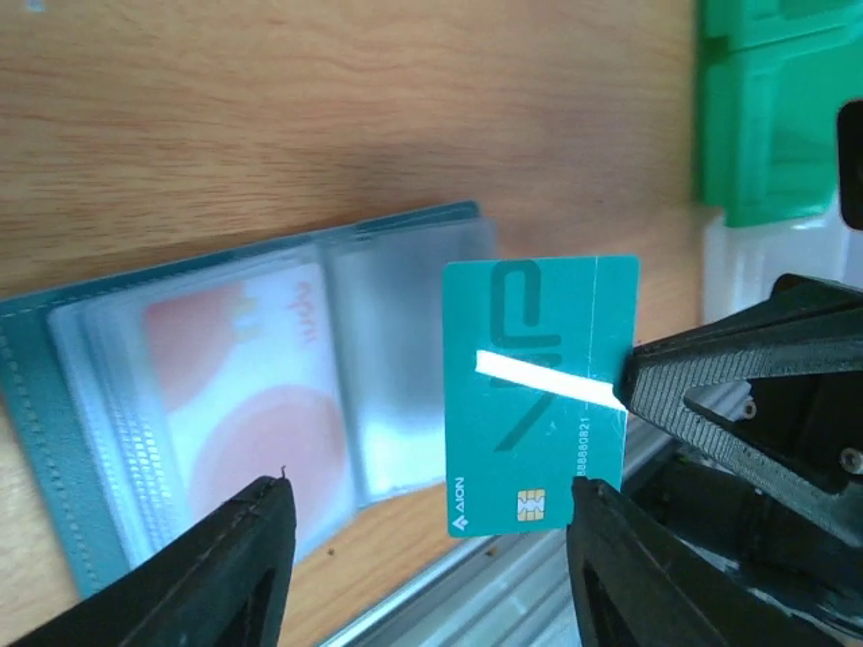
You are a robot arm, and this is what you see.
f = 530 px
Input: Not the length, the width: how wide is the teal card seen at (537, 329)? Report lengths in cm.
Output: Approximately 5 cm.
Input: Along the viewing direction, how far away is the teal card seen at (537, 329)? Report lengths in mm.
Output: About 144 mm.
